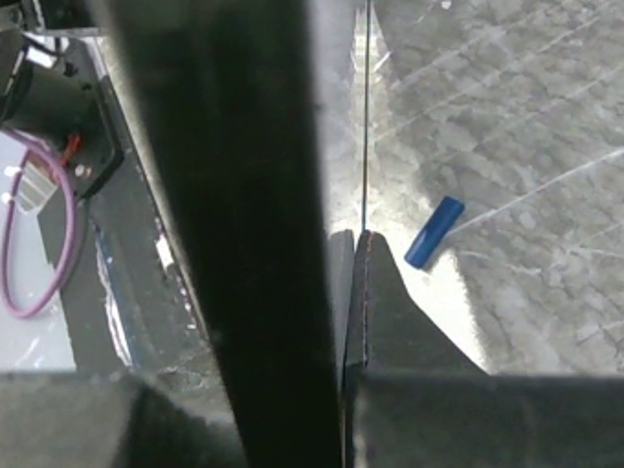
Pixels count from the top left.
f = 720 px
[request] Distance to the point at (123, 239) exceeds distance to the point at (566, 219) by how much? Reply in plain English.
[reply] The range offset of the point at (123, 239) beyond the point at (566, 219) is 24.6 cm.
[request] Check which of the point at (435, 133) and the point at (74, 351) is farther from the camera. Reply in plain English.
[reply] Of the two, the point at (435, 133) and the point at (74, 351), the farther is the point at (74, 351).
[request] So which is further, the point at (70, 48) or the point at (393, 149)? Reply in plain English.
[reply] Ranking the point at (70, 48) and the point at (393, 149) by depth, the farther comes out as the point at (70, 48).
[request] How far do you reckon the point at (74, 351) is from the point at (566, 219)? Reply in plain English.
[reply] The 3D distance between the point at (74, 351) and the point at (566, 219) comes to 39.6 cm.
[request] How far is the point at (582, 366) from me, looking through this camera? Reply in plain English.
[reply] The depth at the point at (582, 366) is 30.7 cm.
